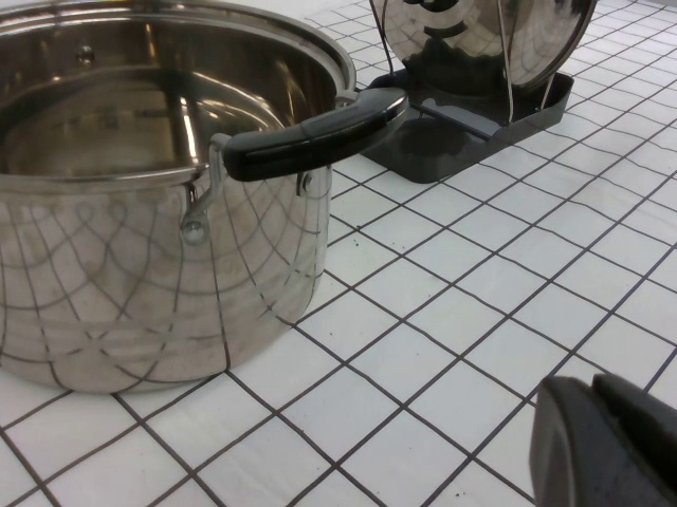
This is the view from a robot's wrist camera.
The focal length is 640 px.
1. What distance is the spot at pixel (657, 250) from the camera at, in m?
0.474 meters
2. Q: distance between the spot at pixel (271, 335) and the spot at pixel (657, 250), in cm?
30.2 centimeters
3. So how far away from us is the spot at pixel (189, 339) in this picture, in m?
0.310 meters
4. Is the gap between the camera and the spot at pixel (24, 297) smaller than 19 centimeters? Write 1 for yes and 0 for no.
0
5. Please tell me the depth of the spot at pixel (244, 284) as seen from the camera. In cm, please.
30.6 centimeters
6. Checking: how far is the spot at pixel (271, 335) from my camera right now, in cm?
35.3 centimeters
